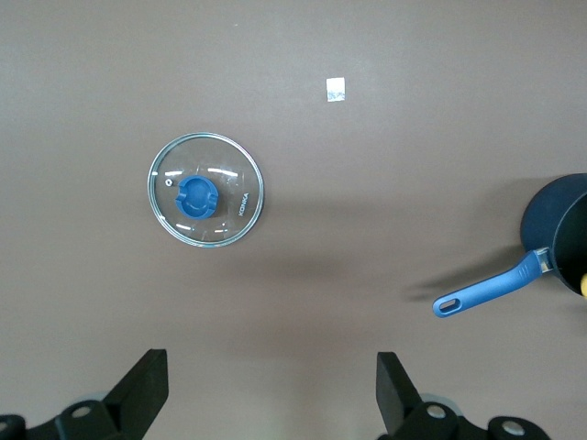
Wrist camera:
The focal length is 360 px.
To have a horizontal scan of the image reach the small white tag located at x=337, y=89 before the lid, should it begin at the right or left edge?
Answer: right
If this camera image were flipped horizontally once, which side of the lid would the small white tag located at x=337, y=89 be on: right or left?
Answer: left
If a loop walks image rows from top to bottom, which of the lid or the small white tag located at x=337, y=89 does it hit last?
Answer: the lid
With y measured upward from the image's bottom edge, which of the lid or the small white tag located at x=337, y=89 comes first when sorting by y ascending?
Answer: the lid
